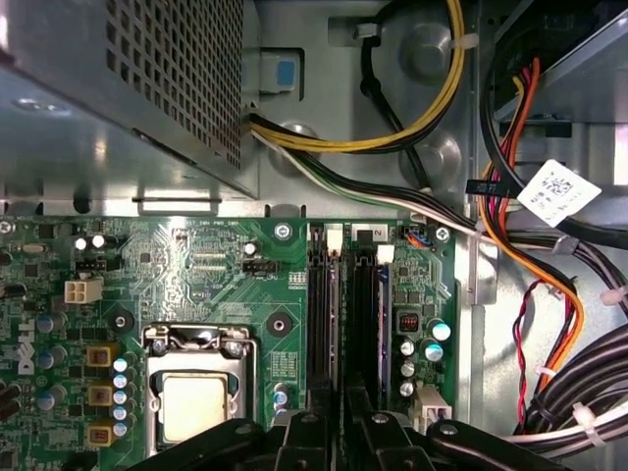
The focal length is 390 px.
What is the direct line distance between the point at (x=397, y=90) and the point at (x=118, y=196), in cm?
The actual distance between the point at (x=397, y=90) and the point at (x=118, y=196) is close to 14.2 centimetres.
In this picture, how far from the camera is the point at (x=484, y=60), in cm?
The point at (x=484, y=60) sits 18.0 centimetres from the camera.
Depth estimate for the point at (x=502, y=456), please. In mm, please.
The estimated depth of the point at (x=502, y=456) from the camera is 85 millimetres.
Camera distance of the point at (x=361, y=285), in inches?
The estimated depth of the point at (x=361, y=285) from the camera is 6.3 inches.
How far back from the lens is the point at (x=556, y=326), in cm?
The camera sees the point at (x=556, y=326) at a depth of 19.1 centimetres.
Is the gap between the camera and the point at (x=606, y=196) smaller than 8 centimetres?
nope
